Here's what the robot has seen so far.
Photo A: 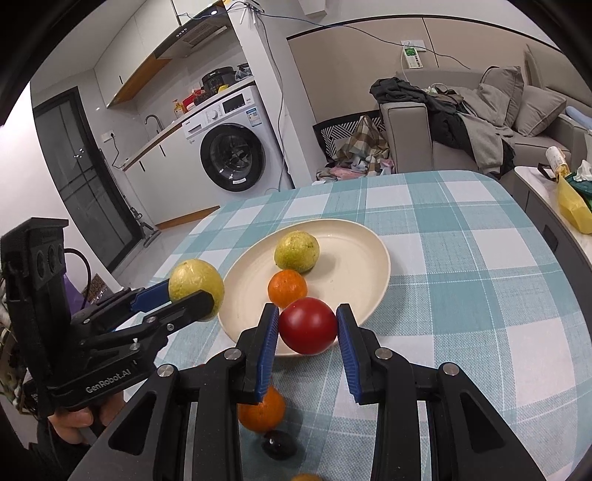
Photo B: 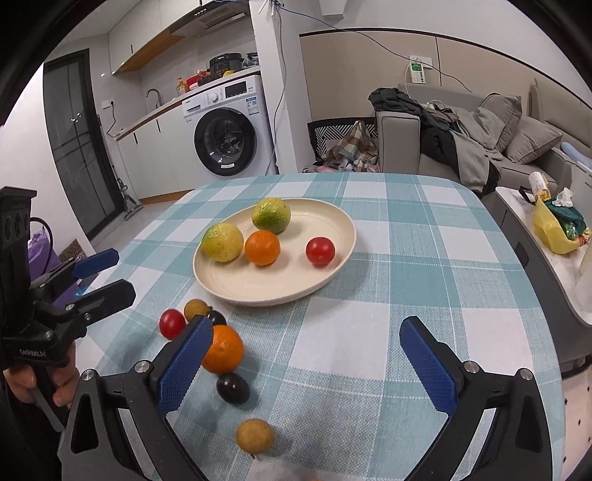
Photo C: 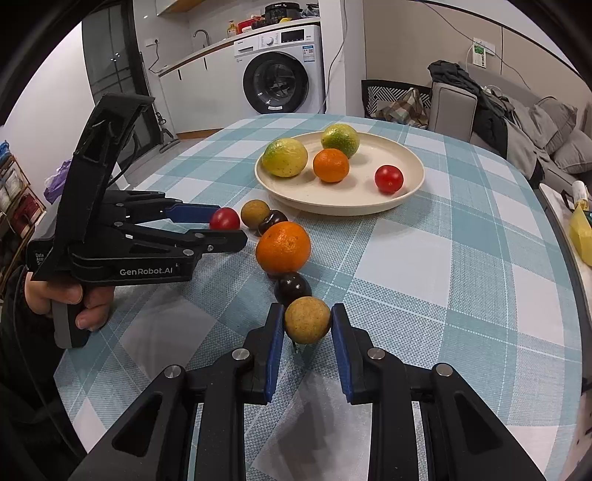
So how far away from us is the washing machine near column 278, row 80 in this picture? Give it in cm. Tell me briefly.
Roughly 122.2 cm from the viewpoint.
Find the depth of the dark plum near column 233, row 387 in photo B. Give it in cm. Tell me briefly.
Close to 13.4 cm.
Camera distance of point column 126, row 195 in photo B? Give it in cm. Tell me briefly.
Roughly 174.7 cm from the viewpoint.
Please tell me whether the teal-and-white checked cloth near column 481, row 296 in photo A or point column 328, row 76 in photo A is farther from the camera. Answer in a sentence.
The farther one is point column 328, row 76 in photo A.
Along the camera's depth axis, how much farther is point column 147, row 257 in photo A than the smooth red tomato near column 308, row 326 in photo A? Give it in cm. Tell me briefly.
Depth difference is 163.1 cm.
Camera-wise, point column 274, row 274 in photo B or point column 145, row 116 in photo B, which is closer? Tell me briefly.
Pretty sure it's point column 274, row 274 in photo B.
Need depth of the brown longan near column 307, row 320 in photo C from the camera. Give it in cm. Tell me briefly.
Around 10.7 cm.
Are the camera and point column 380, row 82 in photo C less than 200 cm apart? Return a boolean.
True
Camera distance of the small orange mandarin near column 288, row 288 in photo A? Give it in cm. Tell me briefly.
It's roughly 21.9 cm from the lens.
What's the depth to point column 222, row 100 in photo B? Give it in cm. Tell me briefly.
Approximately 106.1 cm.
